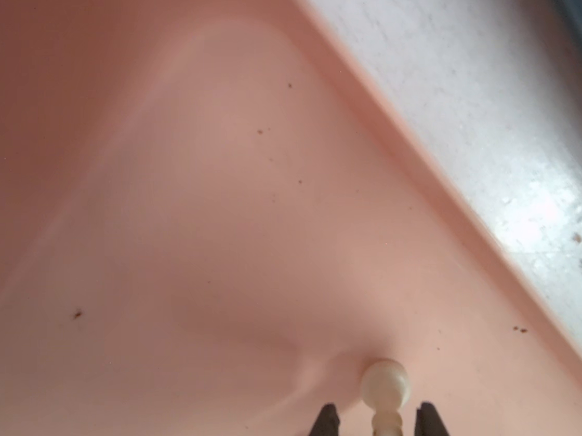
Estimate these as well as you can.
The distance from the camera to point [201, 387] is 123mm.
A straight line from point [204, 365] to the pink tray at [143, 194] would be 54mm long.
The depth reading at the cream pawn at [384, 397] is 99mm.
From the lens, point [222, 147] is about 96mm away.
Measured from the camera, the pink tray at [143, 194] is 105mm away.
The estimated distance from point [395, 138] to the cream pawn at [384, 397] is 71mm.
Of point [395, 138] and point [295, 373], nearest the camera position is point [395, 138].
